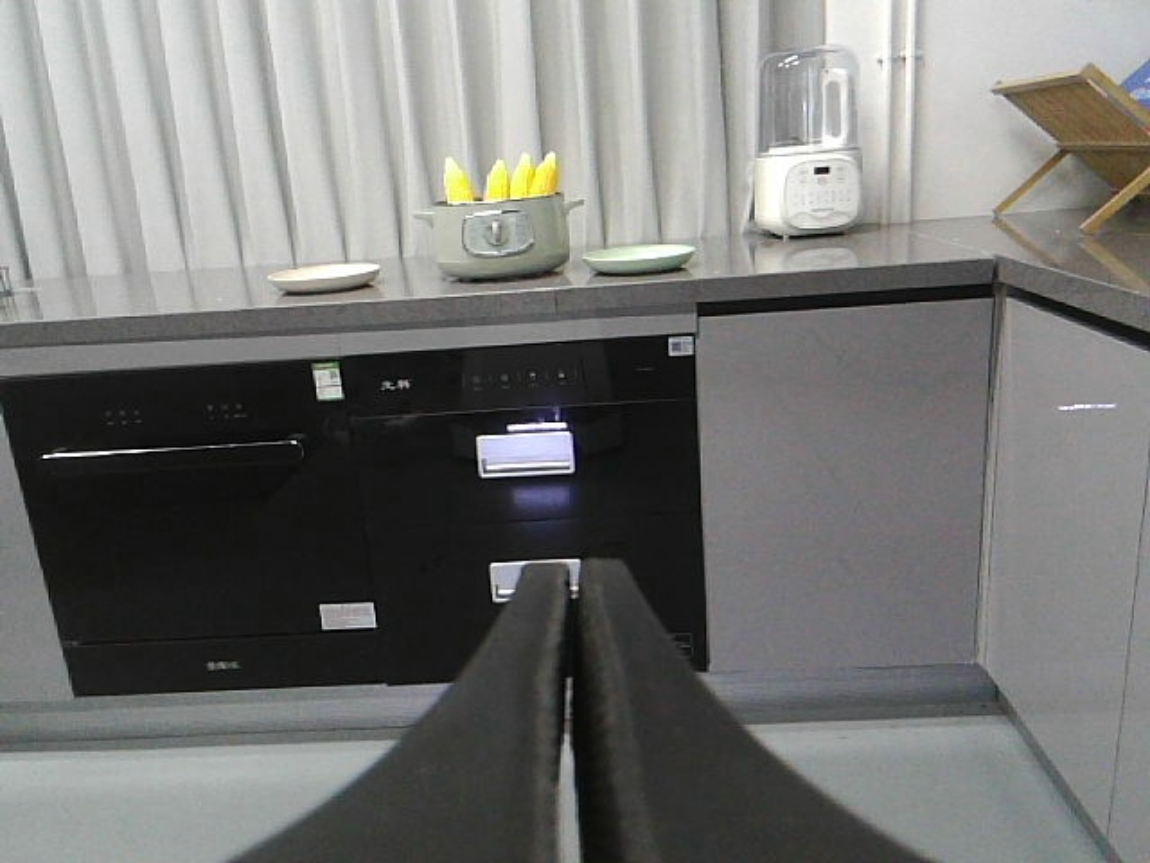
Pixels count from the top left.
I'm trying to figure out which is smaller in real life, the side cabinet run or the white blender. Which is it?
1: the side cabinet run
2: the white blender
2
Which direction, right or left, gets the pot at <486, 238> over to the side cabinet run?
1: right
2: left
1
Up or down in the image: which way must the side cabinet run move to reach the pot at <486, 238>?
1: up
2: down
1
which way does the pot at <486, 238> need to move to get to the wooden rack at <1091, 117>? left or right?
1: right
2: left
1
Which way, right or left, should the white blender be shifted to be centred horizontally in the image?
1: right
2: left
2
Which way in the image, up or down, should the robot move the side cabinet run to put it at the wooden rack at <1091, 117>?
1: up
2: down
1
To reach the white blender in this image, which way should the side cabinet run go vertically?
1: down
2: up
2
